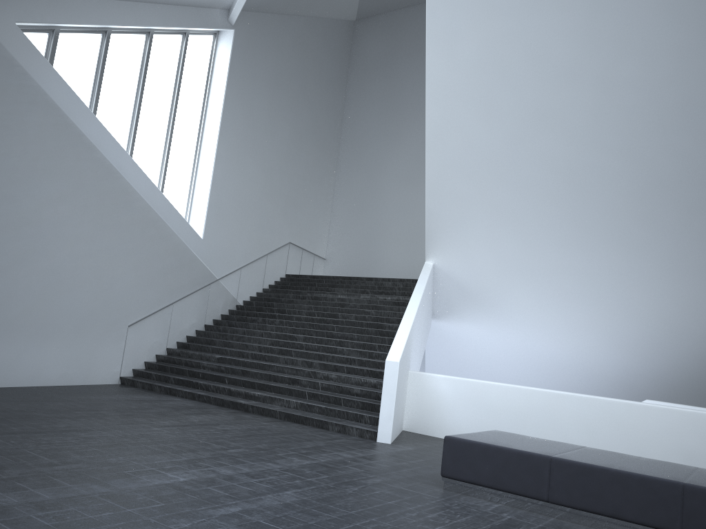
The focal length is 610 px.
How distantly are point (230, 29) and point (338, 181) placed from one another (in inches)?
343

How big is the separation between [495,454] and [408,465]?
5.75 feet

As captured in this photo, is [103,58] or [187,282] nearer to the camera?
[103,58]

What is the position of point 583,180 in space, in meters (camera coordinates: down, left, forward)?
(-1.50, -4.14, 10.98)

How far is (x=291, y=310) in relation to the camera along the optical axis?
16.6 meters

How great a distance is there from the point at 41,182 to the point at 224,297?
692cm

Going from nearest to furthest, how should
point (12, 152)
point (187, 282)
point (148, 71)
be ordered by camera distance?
1. point (12, 152)
2. point (148, 71)
3. point (187, 282)

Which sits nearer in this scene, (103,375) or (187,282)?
(103,375)

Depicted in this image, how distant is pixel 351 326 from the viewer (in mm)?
14963

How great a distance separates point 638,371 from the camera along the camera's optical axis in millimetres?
13323

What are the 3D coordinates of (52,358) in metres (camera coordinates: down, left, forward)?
(1.77, 5.66, 11.53)

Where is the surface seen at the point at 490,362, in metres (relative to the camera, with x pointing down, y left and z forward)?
(2.69, -3.76, 16.72)

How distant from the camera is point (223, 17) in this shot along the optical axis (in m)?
16.2

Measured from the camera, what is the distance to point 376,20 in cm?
2477

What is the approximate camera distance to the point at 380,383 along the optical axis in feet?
36.9

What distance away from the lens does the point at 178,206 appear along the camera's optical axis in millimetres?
15875

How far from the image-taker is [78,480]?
5225 mm

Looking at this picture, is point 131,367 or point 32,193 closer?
point 32,193

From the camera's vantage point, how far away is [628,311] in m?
12.4

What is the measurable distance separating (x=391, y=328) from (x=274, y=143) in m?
8.10

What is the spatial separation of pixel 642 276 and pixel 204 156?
1105cm

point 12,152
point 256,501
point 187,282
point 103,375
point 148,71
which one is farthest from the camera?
point 187,282

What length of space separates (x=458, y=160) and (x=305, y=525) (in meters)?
9.22
